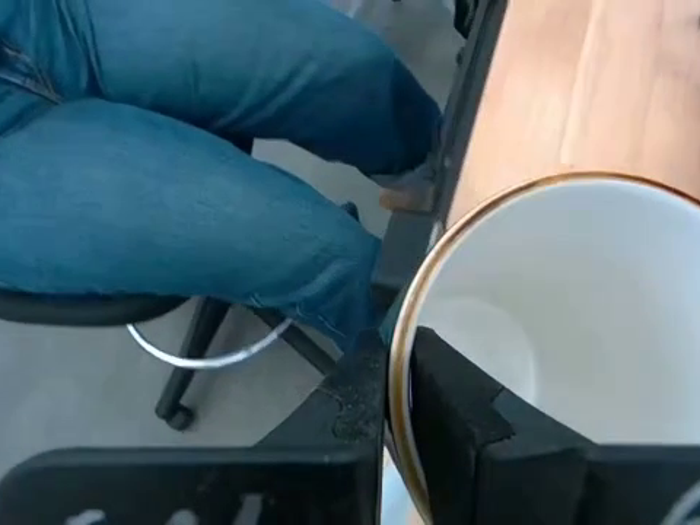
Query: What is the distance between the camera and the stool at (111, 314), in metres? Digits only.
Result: 0.476
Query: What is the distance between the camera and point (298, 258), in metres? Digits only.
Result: 0.437
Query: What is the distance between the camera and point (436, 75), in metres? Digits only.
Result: 1.111
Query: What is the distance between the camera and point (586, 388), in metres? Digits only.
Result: 0.137
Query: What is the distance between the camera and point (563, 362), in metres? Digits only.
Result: 0.142
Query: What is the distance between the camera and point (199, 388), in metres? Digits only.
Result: 0.992
